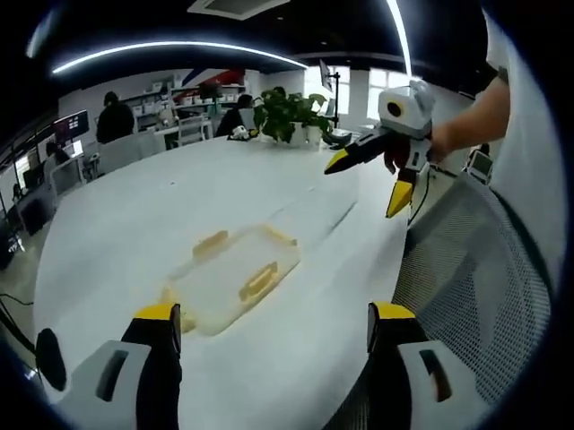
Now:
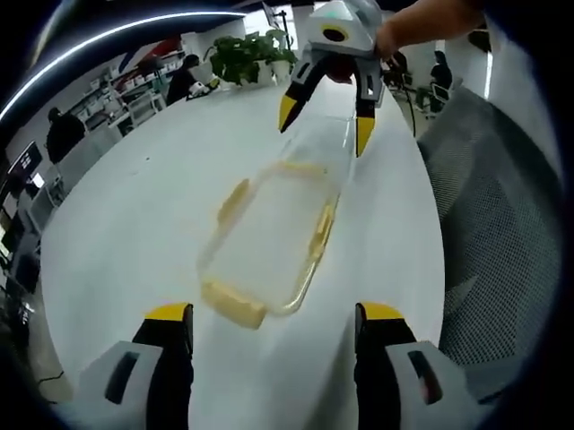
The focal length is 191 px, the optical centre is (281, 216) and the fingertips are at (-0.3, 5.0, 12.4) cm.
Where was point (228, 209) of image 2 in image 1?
[203, 248]
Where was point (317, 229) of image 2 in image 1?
[249, 284]
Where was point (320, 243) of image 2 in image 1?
[253, 295]
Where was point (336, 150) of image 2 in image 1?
[313, 229]
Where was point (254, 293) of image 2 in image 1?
[194, 311]
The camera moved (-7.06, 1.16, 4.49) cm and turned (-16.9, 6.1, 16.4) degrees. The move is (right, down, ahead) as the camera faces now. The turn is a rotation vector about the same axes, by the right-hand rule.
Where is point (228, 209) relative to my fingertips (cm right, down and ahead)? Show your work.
Same point in image 1: (203, 248)
Lens distortion: too large to triangulate
Estimated depth ≈ 19.5 cm
Right of the camera ≈ -5.6 cm
Down from the camera ≈ -0.8 cm
From the fingertips = (right, down, depth) - fingertips = (-5.6, -0.8, 19.5) - (-0.3, 5.0, 12.4) = (-5.3, -5.8, 7.1) cm
Between the fingers? no
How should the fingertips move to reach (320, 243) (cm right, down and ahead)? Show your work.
Same point in image 1: (253, 295)
Lens distortion: small
With the camera's turn undone = (253, 295) rotated by (16.9, -6.1, -16.4) degrees = (249, 243)
Parallax in x = 249 - 320 = -71 px
Pixels from centre = 249 - 281 = -32 px
Depth = (focal length * move right - pixels from centre * move ahead) / parallax = (191 * (-7.06) - (-32) * 4.49) / (-71) = (-1348.46 - (-143.68)) / (-71) = -1204.78 / (-71) = 17.0 cm
Right of the camera = (x - centre x) * depth / focal length = (320 - 281) * 17.0 / 191 = 3.5 cm
Down from the camera = (y - centre y) * depth / focal length = (243 - 216) * 17.0 / 191 = 2.4 cm
From the fingertips = (right, down, depth) - fingertips = (3.5, 2.4, 17.0) - (-0.3, 5.0, 12.4) = (3.8, -2.6, 4.6) cm
Between the fingers? no
